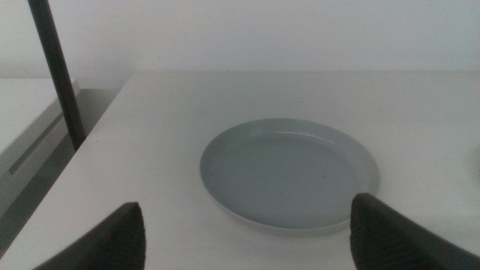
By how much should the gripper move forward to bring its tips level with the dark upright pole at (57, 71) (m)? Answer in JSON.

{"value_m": 0.289}

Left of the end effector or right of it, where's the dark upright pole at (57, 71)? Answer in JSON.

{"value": "left"}

